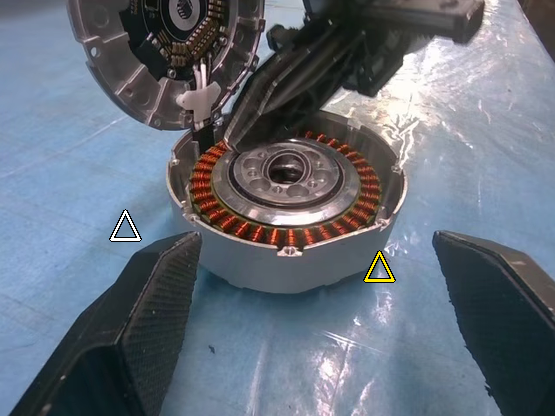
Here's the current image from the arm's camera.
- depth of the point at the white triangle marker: 163 mm
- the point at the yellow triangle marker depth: 150 mm
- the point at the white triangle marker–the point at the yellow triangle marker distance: 118 mm
